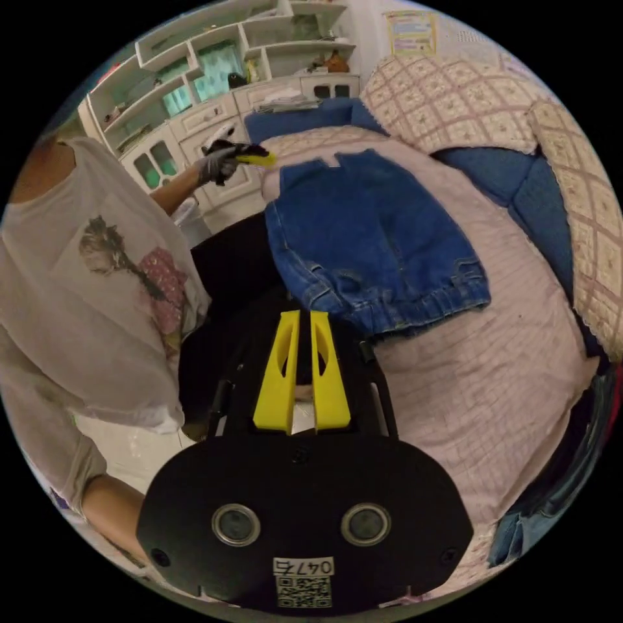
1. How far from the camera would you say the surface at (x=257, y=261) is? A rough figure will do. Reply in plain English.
I'd estimate 38 cm.
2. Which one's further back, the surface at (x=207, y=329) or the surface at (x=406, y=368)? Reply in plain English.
The surface at (x=207, y=329) is further.
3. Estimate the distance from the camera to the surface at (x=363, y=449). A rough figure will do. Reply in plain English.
About 5 cm from the camera.
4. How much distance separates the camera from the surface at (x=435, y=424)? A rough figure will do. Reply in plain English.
Maybe 21 cm.
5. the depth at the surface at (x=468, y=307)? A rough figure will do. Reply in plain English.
It's 25 cm away.
